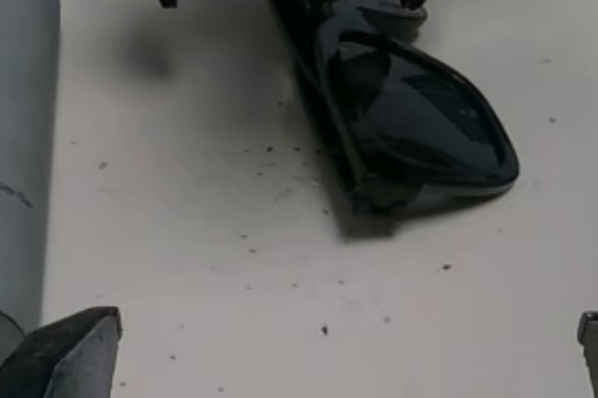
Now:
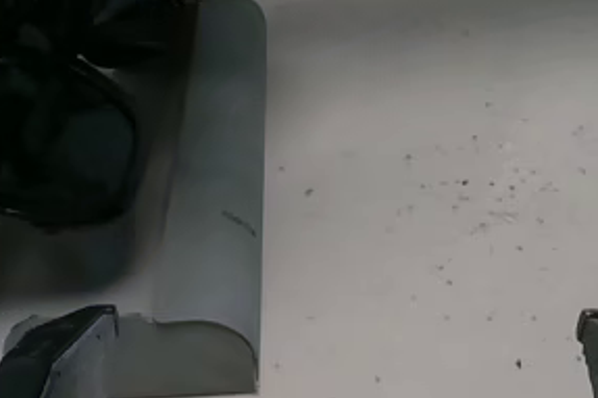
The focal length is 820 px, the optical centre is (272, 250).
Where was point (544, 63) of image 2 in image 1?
hidden
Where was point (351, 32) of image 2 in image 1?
[153, 4]
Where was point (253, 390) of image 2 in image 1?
hidden
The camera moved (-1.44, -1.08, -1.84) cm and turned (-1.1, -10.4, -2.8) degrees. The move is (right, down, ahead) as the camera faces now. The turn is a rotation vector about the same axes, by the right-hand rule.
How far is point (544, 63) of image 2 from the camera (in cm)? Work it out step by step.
In image 1: hidden, so can't triangulate
Estimated depth ~ 27.1 cm
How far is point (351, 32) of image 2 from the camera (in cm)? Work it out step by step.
In image 1: (153, 4)
Lens distortion: small
Without the rotation = (153, 4) rotated by (1.1, 10.4, 2.8) degrees = (315, -13)
Parallax in y = -13 - 32 = -45 px
Pixels from centre = -13 - 250 = -263 px
Depth = (focal length * move down - pixels from centre * move ahead) / parallax = (820 * (-1.08) - (-263) * (-1.84)) / (-45) = (-885.6 - 483.92) / (-45) = -1369.52 / (-45) = 30.4 cm
